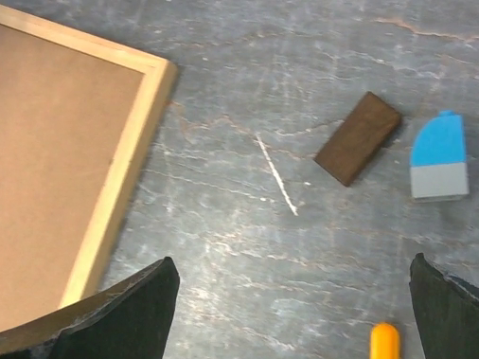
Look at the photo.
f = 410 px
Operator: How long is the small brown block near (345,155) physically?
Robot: 2.3 inches.
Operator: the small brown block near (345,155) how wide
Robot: 1.2 inches.
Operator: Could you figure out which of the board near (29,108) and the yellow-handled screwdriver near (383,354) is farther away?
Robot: The board.
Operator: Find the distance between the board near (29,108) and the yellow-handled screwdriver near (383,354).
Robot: 13.8 inches.
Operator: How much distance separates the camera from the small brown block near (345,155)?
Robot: 10.9 inches.
